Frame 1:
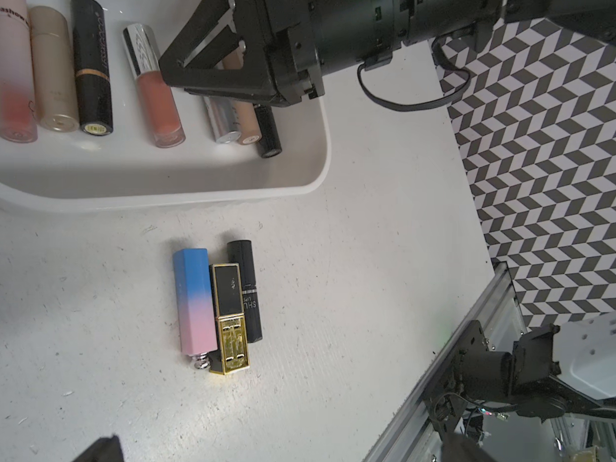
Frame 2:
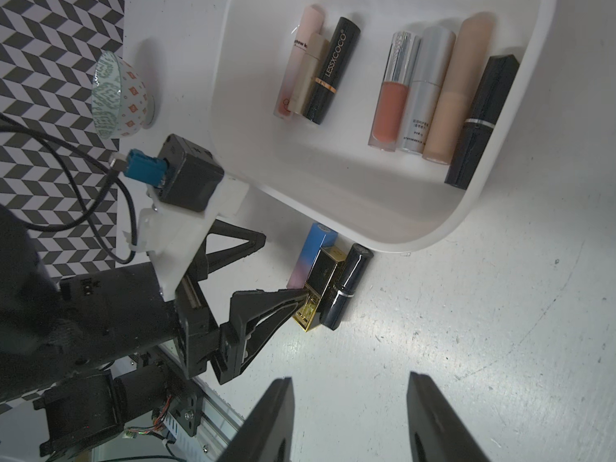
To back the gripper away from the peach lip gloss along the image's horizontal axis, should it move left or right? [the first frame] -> right
